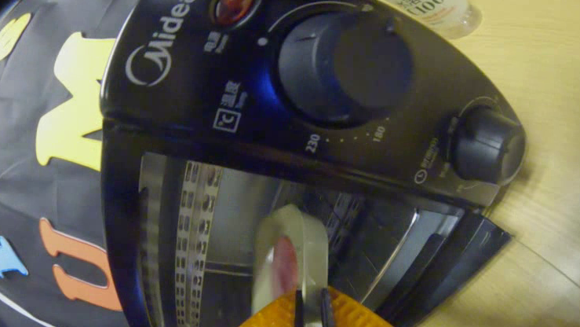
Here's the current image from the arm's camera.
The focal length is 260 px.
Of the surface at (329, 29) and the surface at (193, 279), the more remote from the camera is the surface at (193, 279).
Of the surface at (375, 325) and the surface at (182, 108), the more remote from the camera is the surface at (375, 325).
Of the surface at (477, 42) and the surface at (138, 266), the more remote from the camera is the surface at (477, 42).
